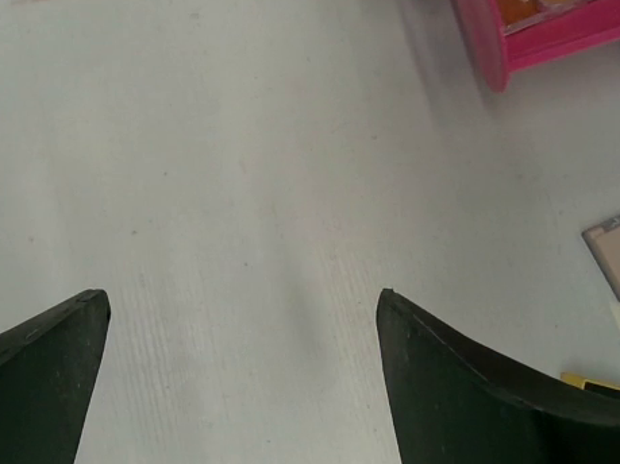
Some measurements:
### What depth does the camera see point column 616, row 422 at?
approx. 6.2cm

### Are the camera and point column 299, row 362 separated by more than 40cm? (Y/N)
N

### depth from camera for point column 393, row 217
approx. 32.5cm

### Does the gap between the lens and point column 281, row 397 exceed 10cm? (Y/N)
Y

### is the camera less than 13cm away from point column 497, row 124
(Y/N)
N

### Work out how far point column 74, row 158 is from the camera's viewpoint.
approx. 32.3cm

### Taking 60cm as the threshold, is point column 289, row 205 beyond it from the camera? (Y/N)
N

